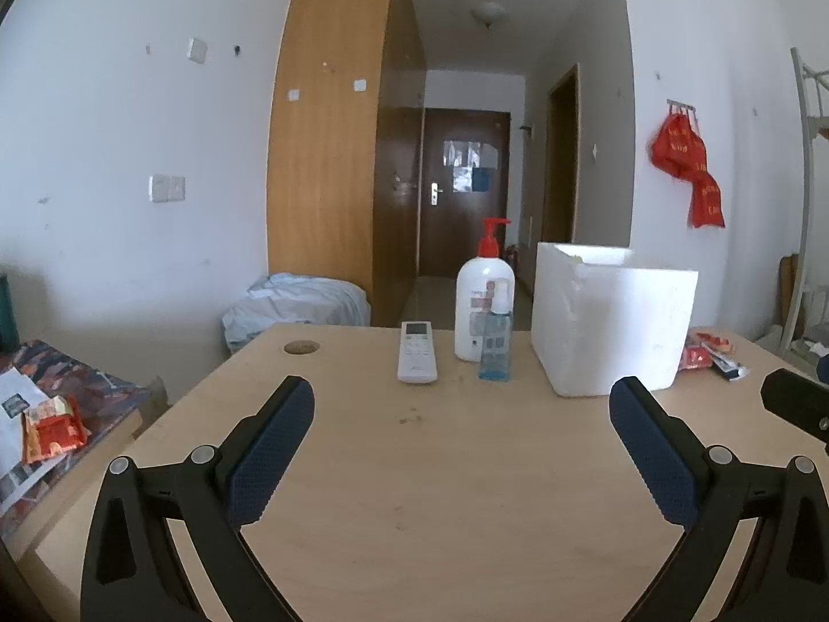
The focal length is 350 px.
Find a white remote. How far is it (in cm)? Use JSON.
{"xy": [417, 359], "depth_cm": 45.0}
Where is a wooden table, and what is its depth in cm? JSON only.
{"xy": [435, 461], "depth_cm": 28.5}
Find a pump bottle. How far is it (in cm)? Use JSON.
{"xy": [483, 300], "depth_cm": 46.4}
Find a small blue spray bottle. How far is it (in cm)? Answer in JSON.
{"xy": [495, 344], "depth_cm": 43.2}
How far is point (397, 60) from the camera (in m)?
1.847
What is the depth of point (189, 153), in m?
0.951
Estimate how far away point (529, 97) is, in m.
3.626
